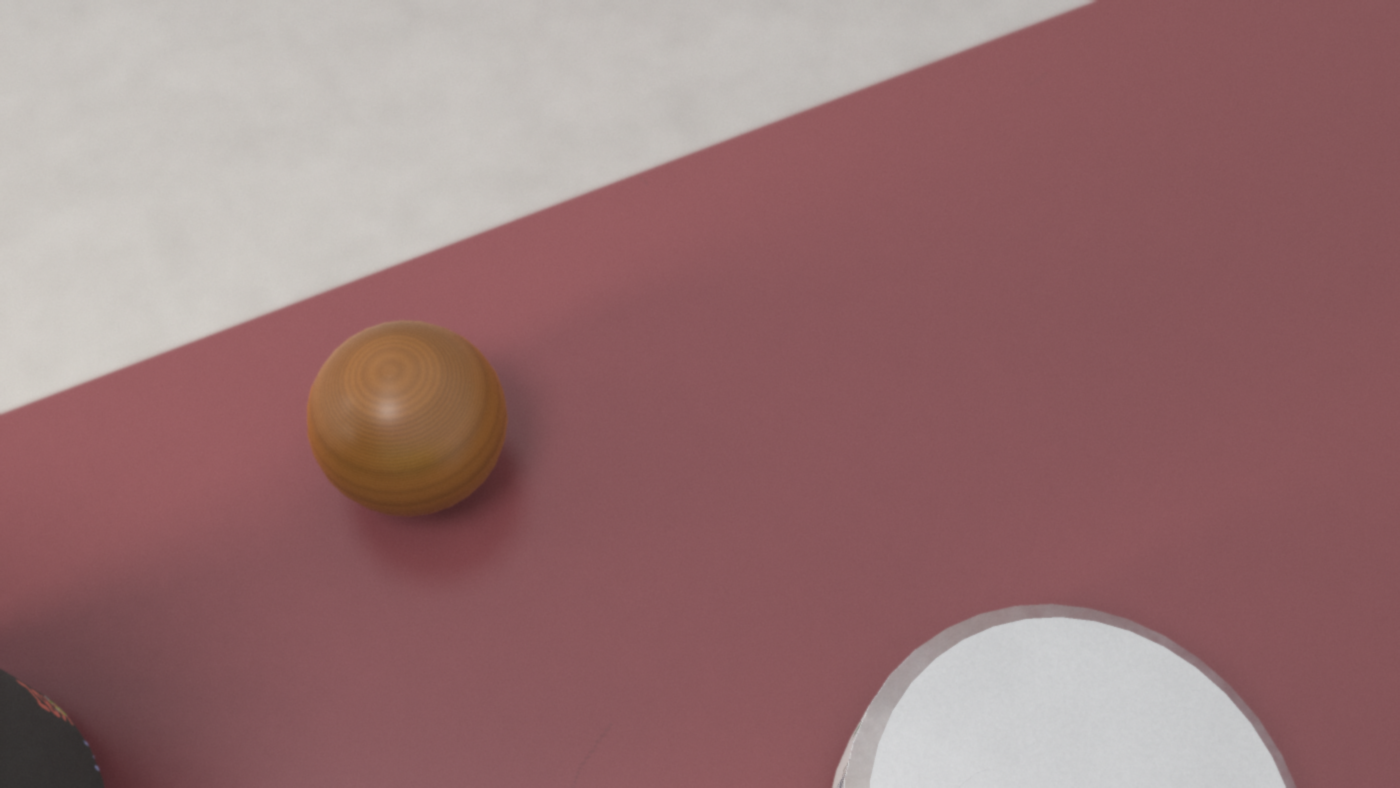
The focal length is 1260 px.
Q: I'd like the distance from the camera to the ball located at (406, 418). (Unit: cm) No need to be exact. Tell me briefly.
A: Somewhere near 25 cm.
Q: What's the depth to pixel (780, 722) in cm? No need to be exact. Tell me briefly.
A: Depth: 27 cm.
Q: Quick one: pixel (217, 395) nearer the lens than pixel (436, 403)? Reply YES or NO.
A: NO
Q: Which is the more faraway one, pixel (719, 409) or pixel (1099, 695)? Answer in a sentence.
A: Pixel (719, 409) is deeper.
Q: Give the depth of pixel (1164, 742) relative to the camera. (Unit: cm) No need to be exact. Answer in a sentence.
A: It's about 23 cm away.
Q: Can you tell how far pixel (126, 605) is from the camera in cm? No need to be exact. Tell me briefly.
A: Maybe 27 cm.
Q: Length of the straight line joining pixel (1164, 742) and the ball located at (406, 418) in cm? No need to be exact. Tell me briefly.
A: Best guess: 16 cm.
